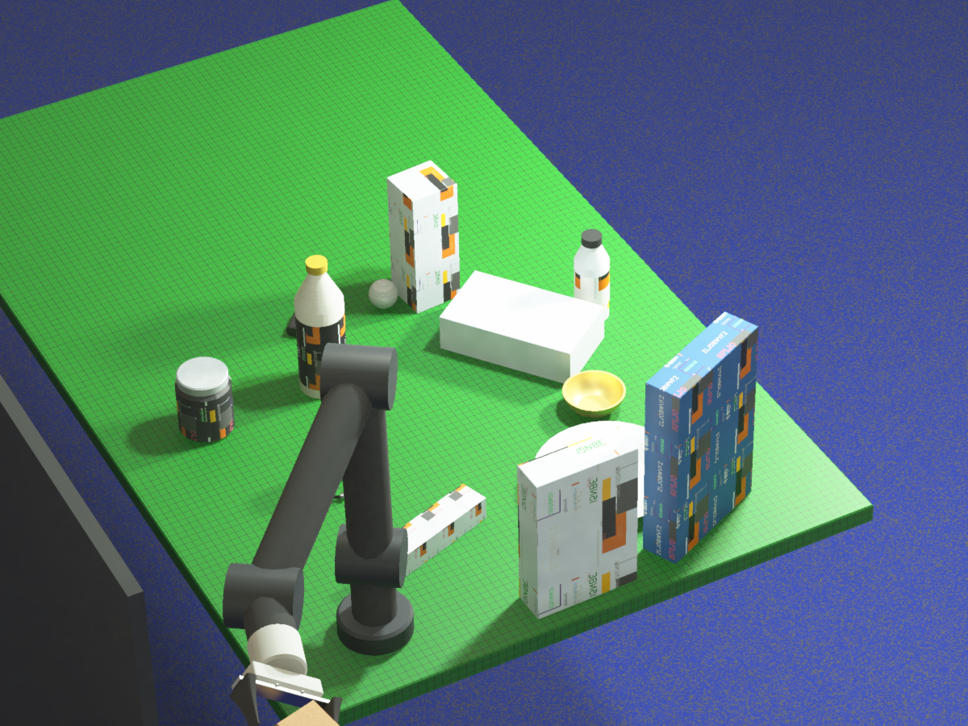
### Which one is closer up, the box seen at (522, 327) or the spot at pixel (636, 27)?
The box seen at (522, 327).

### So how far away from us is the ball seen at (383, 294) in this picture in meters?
4.81 m.

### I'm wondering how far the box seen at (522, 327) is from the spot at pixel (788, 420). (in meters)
0.40 m.

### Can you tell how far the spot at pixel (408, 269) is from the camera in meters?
4.80 m.

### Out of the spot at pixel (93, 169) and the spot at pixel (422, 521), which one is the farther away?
The spot at pixel (93, 169).

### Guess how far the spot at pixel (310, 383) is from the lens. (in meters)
4.68 m.

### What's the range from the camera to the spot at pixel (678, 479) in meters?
4.32 m.

